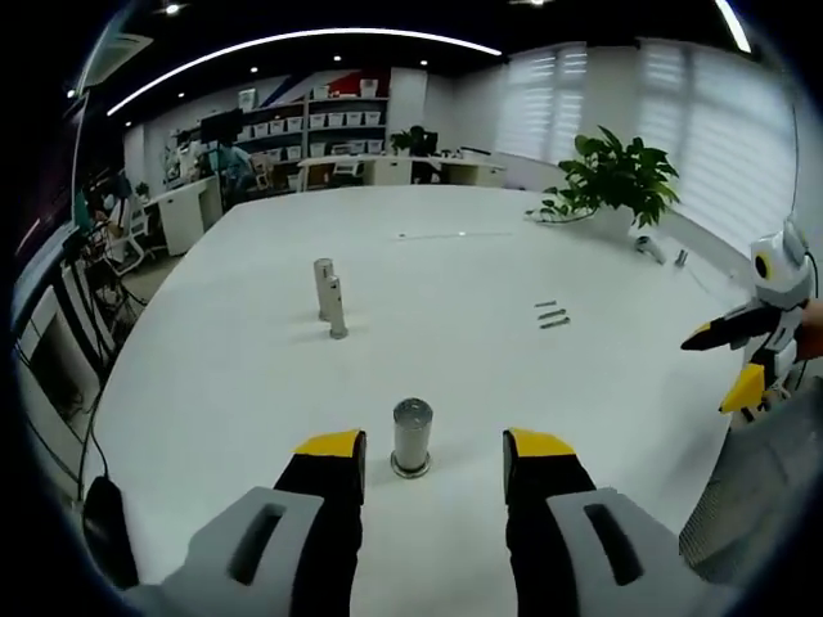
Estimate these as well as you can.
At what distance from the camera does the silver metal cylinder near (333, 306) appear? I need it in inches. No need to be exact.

The z-distance from the camera to the silver metal cylinder near (333, 306) is 10 inches.

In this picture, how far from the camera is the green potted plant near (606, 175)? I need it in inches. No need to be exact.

From the lens, the green potted plant near (606, 175) is about 23 inches away.

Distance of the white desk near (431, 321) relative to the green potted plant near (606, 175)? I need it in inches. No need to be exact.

The straight-line distance between the green potted plant near (606, 175) and the white desk near (431, 321) is 28 inches.

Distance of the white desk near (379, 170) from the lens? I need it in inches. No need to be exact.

As far as I can tell, the white desk near (379, 170) is 99 inches from the camera.

